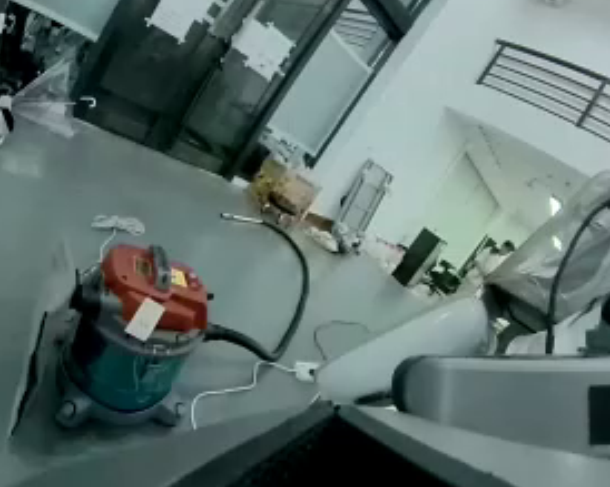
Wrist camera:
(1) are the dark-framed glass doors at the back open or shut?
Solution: they look shut
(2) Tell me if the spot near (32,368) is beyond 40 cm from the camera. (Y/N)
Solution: Y
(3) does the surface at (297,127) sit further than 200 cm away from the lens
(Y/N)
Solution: Y
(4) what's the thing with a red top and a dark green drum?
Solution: It's a canister-style shop vacuum.
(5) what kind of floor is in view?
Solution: It's a smooth, plain grey indoor floor.
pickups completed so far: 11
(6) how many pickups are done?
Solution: 11 pickups
